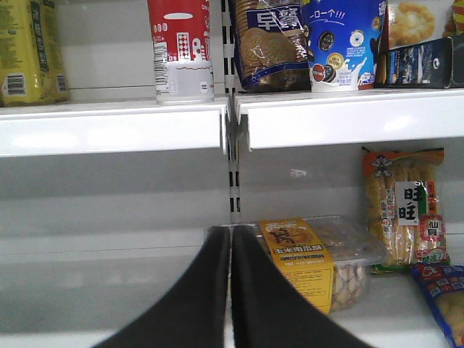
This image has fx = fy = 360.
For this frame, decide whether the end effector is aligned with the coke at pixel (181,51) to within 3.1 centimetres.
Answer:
No.
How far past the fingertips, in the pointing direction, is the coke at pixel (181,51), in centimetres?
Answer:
22.4
